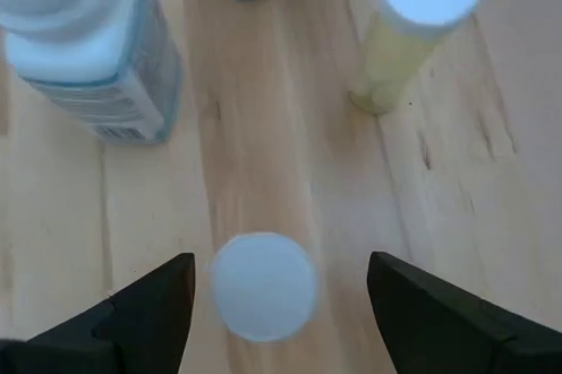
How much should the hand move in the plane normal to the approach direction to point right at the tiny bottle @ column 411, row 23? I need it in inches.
Right by 1.4 inches / up by 2.7 inches
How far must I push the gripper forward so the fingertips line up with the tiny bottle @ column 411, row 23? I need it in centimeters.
2.2 centimeters
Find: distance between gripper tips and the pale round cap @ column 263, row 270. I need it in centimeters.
1.8 centimeters
